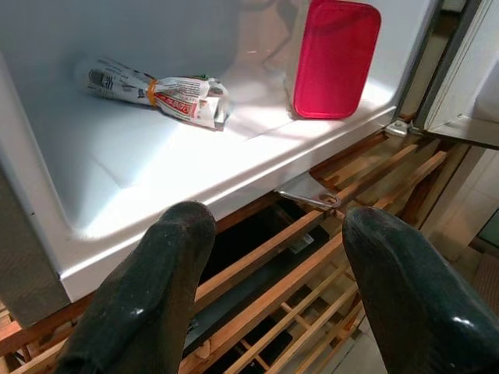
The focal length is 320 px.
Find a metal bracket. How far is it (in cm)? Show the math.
Pixel: (302, 188)
Edge pixels: (288, 182), (338, 198)
Apparent span = √((338 - 288)² + (198 - 182)²) = 52 px
Real span ≈ 4.4 cm
Distance from the camera = focal length × real span / apparent span = 320 × 4.4 / 52 = 27.1 cm
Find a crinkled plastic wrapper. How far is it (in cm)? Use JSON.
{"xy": [196, 99], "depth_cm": 24.8}
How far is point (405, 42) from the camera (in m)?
0.33
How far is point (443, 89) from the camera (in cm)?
32.5
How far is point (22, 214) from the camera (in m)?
0.12
